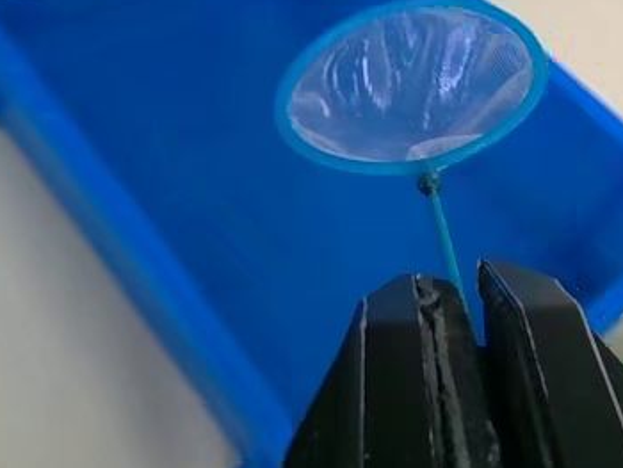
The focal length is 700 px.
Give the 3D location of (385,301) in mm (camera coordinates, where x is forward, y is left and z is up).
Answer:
(77, -8, -7)

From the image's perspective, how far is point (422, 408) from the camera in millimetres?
61

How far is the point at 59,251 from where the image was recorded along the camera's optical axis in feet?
0.90

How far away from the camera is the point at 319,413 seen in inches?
2.55

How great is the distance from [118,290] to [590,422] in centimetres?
22.9

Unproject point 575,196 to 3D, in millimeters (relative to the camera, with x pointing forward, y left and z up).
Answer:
(281, -110, 16)

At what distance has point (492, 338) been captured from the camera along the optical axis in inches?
2.97

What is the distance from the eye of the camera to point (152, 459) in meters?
0.23

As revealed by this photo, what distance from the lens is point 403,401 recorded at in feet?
0.20

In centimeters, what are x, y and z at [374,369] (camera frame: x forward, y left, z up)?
(6.6, -0.6, -1.3)

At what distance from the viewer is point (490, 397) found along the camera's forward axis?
70mm

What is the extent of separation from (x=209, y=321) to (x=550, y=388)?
15.0 cm

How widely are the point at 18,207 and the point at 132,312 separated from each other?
0.06m

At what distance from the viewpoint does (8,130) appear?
0.29 m

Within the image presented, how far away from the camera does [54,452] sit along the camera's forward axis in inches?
9.16

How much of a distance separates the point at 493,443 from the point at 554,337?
0.042ft

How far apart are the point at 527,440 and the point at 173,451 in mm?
196

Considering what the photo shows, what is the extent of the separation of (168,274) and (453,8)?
0.11m
